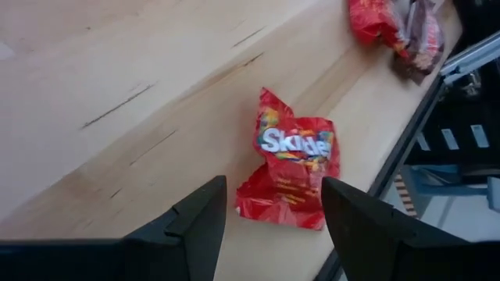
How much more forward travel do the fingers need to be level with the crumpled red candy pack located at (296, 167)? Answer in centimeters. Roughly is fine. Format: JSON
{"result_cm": 3}

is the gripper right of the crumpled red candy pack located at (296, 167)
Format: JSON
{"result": false}

